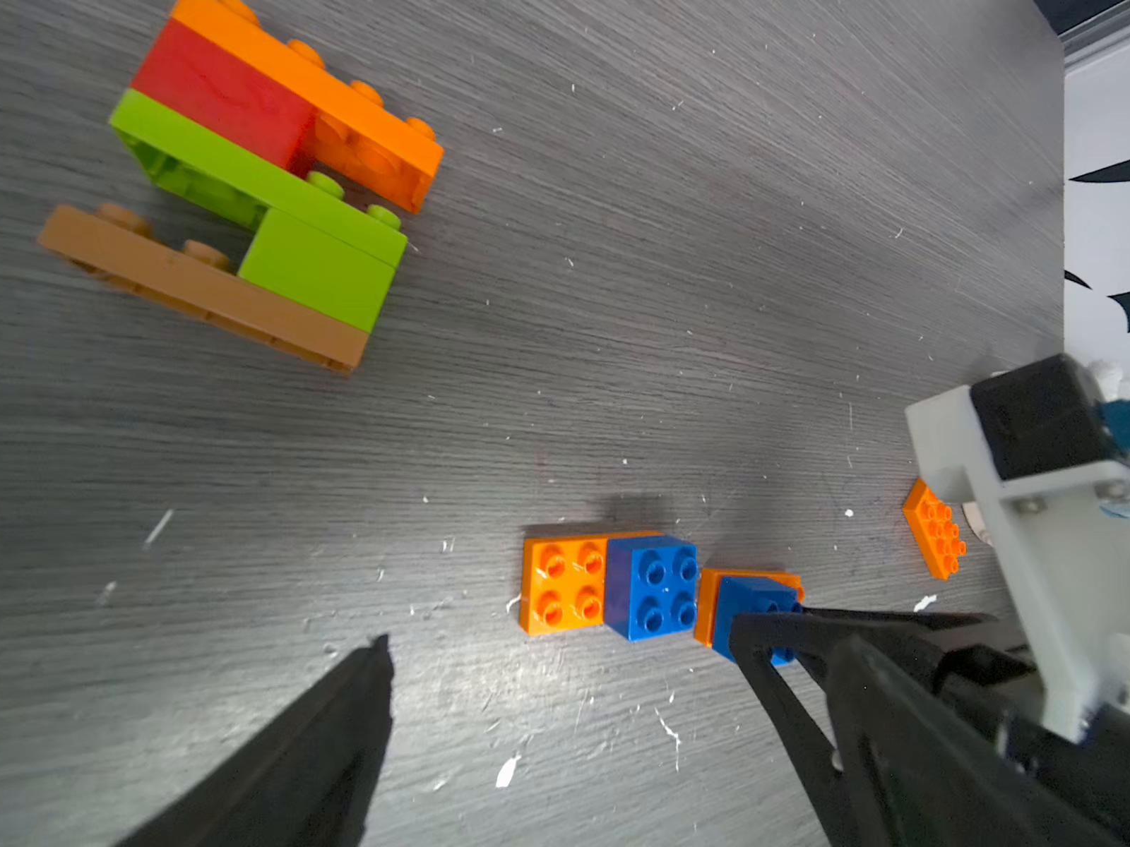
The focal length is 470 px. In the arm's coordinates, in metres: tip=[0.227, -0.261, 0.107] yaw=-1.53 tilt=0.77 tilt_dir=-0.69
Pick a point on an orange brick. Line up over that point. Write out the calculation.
Orange brick: at (926, 513)
Going straight down, the gripper lands at: (462, 574)
Offset right in the image ~ 0.310 m
Offset up in the image ~ 0.000 m
Image right, in the arm's axes = (cos(yaw), sin(yaw)) = (cos(-1.53), sin(-1.53)) = (0.041, -0.999)
Image up, in the arm's axes = (-sin(yaw), cos(yaw)) = (0.999, 0.041)
Move = offset right * image right + offset up * image up = 0.310 * (0.041, -0.999) + 0.000 * (0.999, 0.041) = (0.013, -0.310) m
Target = tip + move = (0.227, -0.261) + (0.013, -0.310) = (0.240, -0.571) m
Distance to move = sqrt(0.013**2 + (-0.310)**2) = 0.310 m
Lined up before moving (within 0.02 m)? 0.310 >= 0.02, so no
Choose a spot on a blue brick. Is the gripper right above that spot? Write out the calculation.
Blue brick: at (654, 566)
Going straight down, the gripper lands at: (462, 574)
Offset right in the image ~ 0.060 m
Offset up in the image ~ 0.002 m
Image right, in the arm's axes = (cos(yaw), sin(yaw)) = (cos(-1.53), sin(-1.53)) = (0.041, -0.999)
Image up, in the arm's axes = (-sin(yaw), cos(yaw)) = (0.999, 0.041)
Move = offset right * image right + offset up * image up = 0.060 * (0.041, -0.999) + 0.002 * (0.999, 0.041) = (0.004, -0.060) m
Target = tip + move = (0.227, -0.261) + (0.004, -0.060) = (0.231, -0.321) m
Distance to move = sqrt(0.004**2 + (-0.060)**2) = 0.060 m
Lined up (within 0.02 m)? 0.060 >= 0.02, so no
